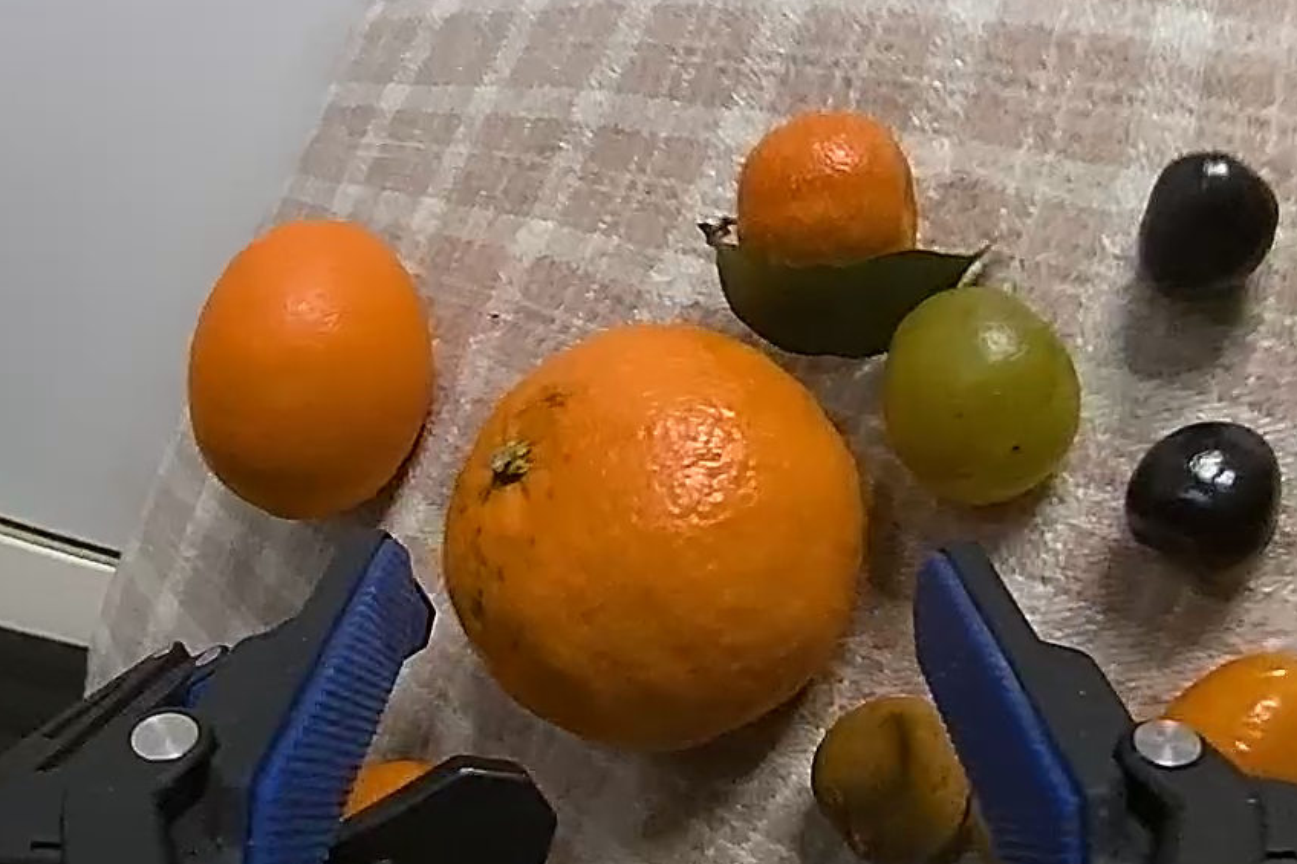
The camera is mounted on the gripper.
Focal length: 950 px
### Standing equally far from each, which of the green grape located at [981, 384] or the big orange located at [658, 516] would call for the shorter focal length to fill the shot?
The big orange.

### If the picture were mirrored horizontally, on which side of the big orange located at [658, 516] would the green grape located at [981, 384] show up, left or right?
Left.

### For the green grape located at [981, 384] to be kept by the crop, which half of the frame should be trimmed off, right or left?
Left.

### If the green grape located at [981, 384] and the big orange located at [658, 516] were each laid flat in a case, which would need the shorter case, the big orange located at [658, 516] or the green grape located at [981, 384]?
The green grape.

### Viewed upside down, would the green grape located at [981, 384] look higher in the photo than the big orange located at [658, 516]?
No.

